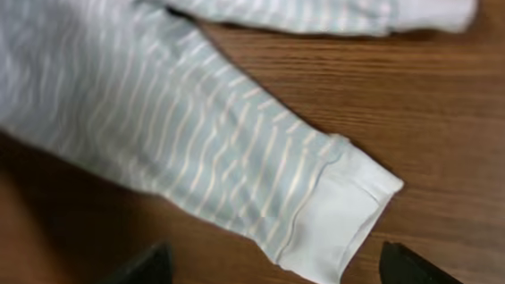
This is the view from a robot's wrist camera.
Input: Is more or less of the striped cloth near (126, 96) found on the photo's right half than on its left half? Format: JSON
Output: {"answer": "less"}
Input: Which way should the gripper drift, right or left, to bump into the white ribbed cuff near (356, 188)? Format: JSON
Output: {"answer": "right"}
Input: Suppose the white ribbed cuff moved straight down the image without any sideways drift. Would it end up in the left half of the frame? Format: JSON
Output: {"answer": "no"}
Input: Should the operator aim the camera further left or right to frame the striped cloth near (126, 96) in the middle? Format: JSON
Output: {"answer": "left"}
